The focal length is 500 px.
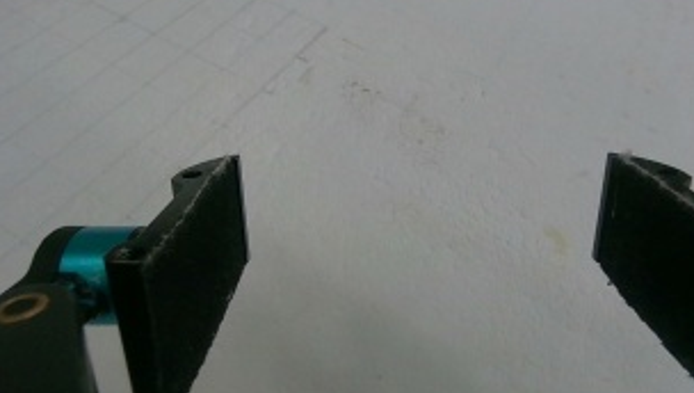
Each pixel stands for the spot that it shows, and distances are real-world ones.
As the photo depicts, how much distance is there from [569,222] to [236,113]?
0.13m

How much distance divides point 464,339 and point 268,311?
2.33 inches

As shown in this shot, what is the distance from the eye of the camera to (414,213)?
172 millimetres

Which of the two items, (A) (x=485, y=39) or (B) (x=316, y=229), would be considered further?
(A) (x=485, y=39)

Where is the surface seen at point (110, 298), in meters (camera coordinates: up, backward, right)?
(-0.015, -0.077, -0.035)

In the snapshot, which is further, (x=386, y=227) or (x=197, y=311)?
(x=386, y=227)

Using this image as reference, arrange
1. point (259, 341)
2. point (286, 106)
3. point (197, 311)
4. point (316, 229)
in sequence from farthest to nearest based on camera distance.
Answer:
point (286, 106)
point (316, 229)
point (259, 341)
point (197, 311)

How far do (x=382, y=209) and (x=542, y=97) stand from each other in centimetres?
9.1

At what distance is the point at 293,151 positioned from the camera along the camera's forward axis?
185 mm

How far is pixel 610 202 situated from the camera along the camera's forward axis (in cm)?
9.5

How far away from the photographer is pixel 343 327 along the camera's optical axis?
0.491 feet

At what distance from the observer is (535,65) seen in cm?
21.7

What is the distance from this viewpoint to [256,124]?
0.19 m

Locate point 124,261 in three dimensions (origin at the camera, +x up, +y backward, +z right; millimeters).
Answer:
(-9, -69, -30)

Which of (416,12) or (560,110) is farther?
(416,12)

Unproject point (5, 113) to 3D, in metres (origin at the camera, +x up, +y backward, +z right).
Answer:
(0.031, -0.189, -0.128)

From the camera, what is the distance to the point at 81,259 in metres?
0.08

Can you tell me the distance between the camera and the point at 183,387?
79mm

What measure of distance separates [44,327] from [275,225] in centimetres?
10.7

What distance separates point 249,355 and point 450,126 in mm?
112

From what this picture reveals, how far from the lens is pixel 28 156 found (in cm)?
17.9

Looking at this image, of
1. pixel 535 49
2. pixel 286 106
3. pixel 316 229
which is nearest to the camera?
pixel 316 229
